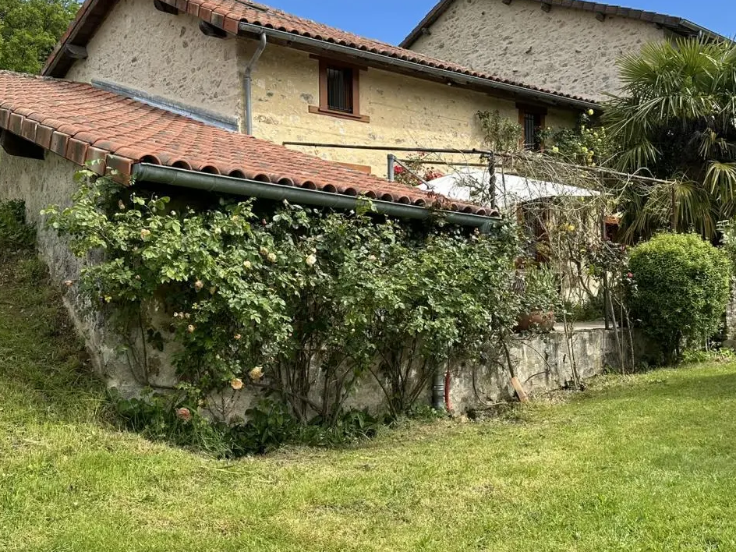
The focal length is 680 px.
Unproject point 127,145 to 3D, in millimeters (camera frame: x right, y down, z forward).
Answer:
(-2076, -1126, 5831)

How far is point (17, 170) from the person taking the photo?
29.1 feet

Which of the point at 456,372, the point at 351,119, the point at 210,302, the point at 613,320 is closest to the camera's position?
the point at 210,302

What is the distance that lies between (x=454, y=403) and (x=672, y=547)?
160 inches

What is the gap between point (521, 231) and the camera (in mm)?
8335

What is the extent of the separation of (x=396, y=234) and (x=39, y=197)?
420 cm

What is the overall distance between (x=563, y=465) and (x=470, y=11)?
17.3 meters

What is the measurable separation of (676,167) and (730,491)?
938 centimetres

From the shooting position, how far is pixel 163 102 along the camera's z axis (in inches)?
456

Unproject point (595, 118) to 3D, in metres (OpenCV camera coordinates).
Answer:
(5.22, -3.61, 15.89)

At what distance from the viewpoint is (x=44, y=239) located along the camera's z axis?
741 cm

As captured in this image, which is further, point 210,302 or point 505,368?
point 505,368

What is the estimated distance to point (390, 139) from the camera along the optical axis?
40.0ft

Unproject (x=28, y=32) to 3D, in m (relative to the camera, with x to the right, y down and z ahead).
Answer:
(-14.02, -10.06, 27.78)

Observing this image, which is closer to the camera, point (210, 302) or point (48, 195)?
point (210, 302)

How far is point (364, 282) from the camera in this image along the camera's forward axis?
5865mm

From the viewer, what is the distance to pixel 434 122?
42.2 feet

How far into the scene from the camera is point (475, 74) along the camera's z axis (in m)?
12.9

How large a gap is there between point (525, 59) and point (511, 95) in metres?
5.08

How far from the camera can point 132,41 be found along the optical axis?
12235 mm

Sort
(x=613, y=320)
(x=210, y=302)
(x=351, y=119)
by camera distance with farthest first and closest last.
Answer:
(x=351, y=119) → (x=613, y=320) → (x=210, y=302)

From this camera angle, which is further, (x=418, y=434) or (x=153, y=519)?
(x=418, y=434)

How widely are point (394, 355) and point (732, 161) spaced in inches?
342
